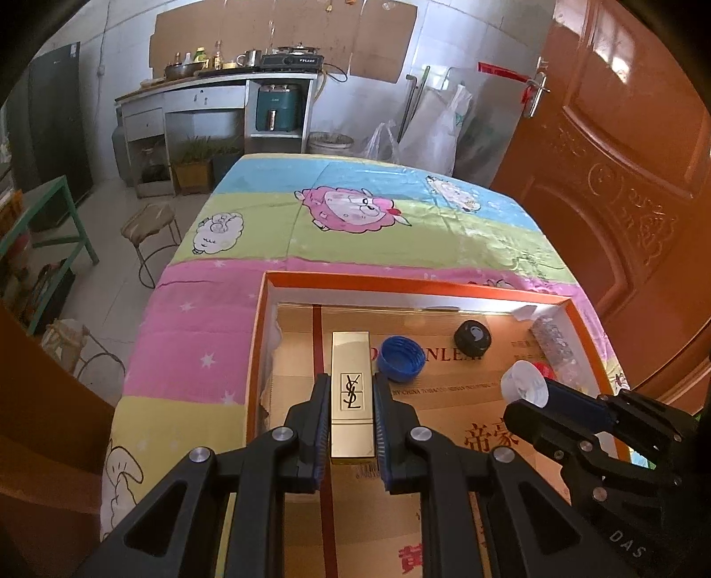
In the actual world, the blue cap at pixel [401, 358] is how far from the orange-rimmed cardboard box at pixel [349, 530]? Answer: 4.4 inches
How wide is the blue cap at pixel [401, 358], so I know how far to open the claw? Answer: 1.2 inches
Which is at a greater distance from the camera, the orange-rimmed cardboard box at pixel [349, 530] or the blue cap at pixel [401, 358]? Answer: the blue cap
